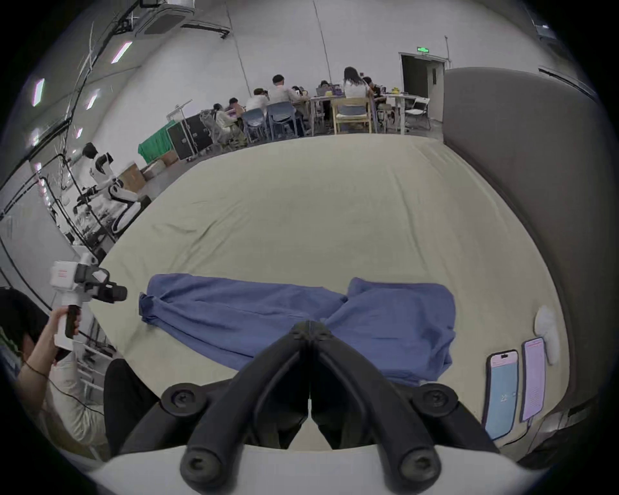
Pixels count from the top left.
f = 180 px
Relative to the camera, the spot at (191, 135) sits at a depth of 152 inches.
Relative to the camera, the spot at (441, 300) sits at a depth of 10 inches.
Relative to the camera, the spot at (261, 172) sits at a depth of 31 inches.
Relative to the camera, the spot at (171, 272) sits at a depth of 17 inches.
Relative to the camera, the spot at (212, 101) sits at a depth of 178 inches.
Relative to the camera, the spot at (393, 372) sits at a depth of 8 inches.
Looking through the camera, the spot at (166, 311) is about 13 inches away.
